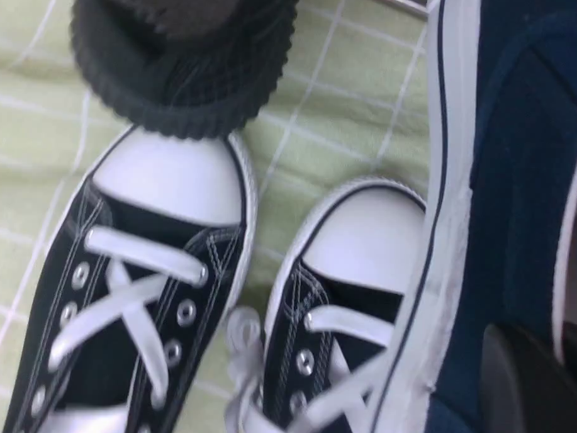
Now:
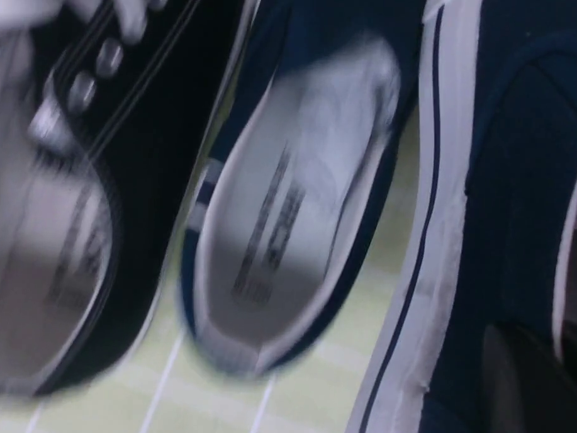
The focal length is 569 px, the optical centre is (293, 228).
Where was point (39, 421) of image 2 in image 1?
out of view
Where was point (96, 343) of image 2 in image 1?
out of view
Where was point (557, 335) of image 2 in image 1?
on the gripper
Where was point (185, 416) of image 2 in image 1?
out of view
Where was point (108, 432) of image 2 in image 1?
out of view
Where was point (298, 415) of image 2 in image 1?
out of view
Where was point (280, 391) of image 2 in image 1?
out of view
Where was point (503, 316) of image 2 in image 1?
on the gripper
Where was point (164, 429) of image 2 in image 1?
out of view
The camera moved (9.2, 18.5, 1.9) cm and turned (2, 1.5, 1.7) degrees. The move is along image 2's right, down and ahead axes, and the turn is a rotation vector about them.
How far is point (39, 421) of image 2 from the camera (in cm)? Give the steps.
Same point in image 1: out of view, so can't triangulate
Depth by eye ≈ 27.0 cm
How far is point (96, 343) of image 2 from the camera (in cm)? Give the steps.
Same point in image 1: out of view, so can't triangulate
Depth by eye ≈ 21.5 cm
